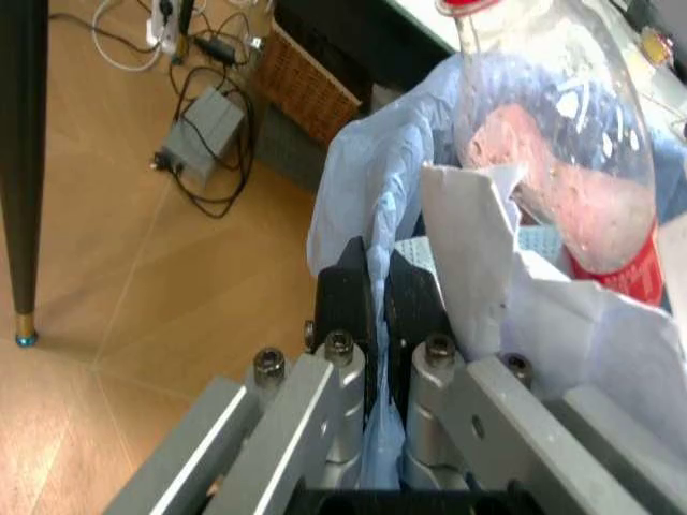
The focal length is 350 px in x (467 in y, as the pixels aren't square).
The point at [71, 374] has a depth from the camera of 69cm.
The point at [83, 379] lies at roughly 69cm from the camera.
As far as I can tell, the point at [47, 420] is 65cm from the camera.
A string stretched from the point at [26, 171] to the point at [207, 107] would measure 67cm.
